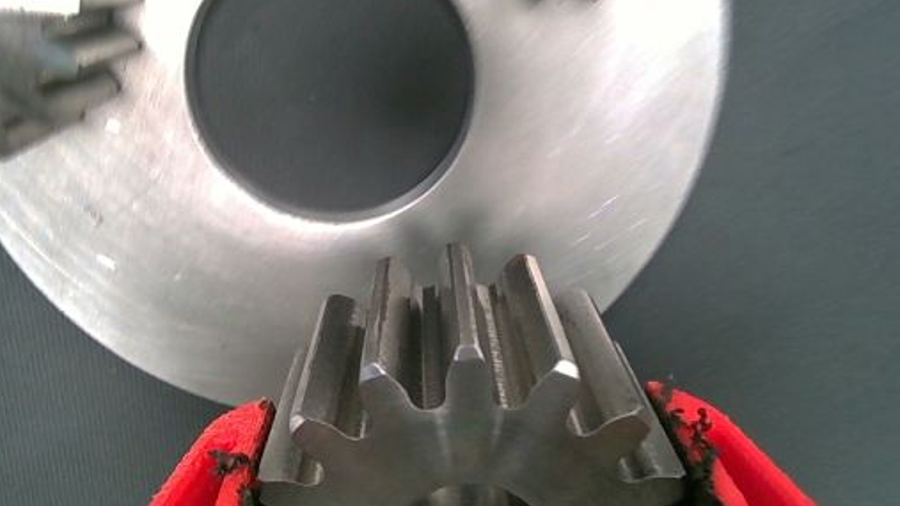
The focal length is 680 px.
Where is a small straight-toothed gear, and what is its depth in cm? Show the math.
Location: (469, 457)
Opposite edges: (265, 456), (677, 456)
Span in pixels = 677 - 265 = 412 px
True span ≈ 4.7 cm
Distance = focal length * true span / span in pixels = 680 * 4.7 / 412 = 7.8 cm
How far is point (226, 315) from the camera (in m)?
0.132
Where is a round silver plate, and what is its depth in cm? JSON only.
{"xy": [181, 270], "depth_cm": 12.8}
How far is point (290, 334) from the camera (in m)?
0.134
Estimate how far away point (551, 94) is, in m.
0.118
